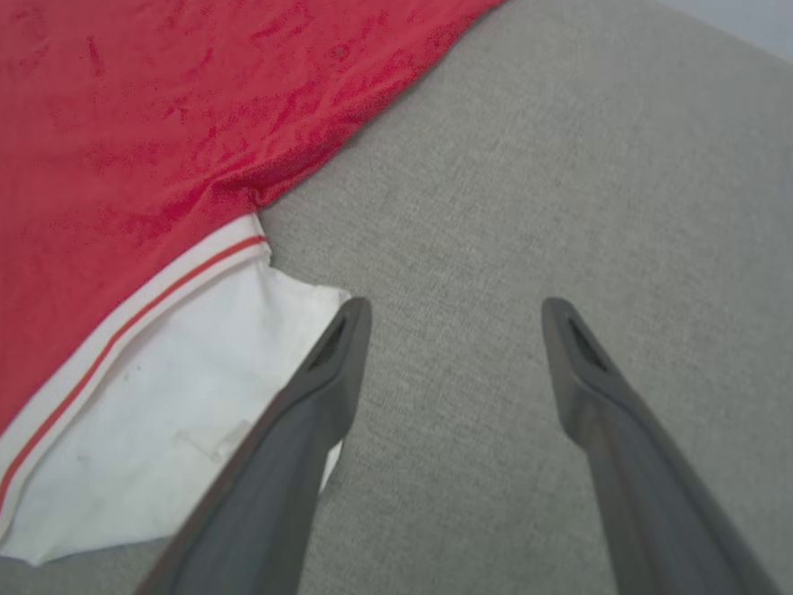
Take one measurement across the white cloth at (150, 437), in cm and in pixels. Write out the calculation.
True size ≈ 12.5 cm
Endpoints: (64, 555), (275, 270)
Size in pixels = sqrt((275 - 64)^2 + (555 - 270)^2) = 355 px
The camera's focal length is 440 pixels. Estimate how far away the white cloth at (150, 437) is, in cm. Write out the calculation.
Depth = focal length * true size / size in pixels = 440 * 12.5 / 355 = 15.5 cm
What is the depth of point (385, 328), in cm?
18.4
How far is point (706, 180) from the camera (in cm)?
25.0
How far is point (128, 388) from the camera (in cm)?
16.3
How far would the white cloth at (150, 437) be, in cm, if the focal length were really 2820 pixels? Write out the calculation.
Depth = focal length * true size / size in pixels = 2820 * 12.5 / 355 = 99.3 cm
